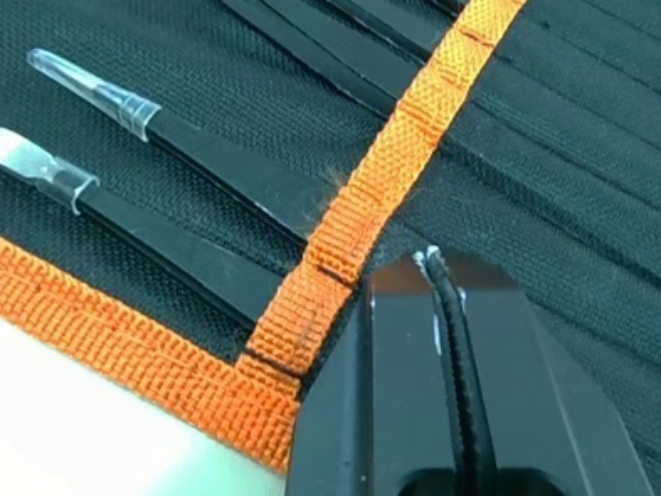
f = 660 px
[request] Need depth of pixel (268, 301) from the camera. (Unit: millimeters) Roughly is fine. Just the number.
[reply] 102
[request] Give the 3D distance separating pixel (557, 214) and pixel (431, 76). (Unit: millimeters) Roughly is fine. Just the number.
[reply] 35
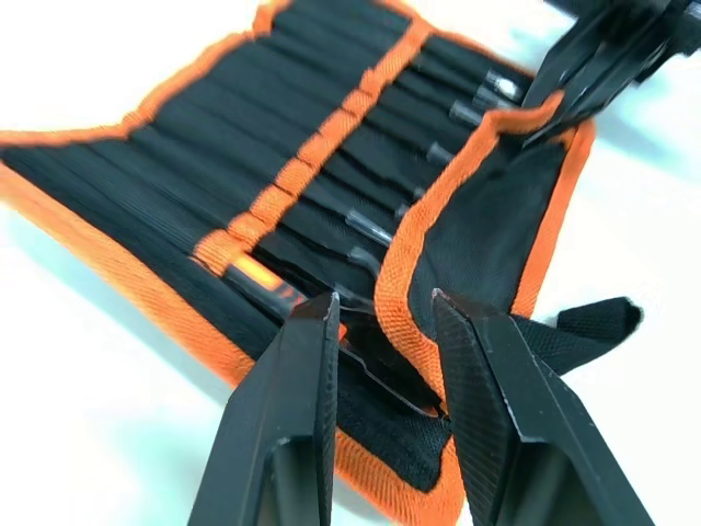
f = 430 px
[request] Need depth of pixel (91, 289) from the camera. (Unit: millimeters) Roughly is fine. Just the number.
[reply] 135
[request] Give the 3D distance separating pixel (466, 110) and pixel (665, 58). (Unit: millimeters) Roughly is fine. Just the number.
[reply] 89
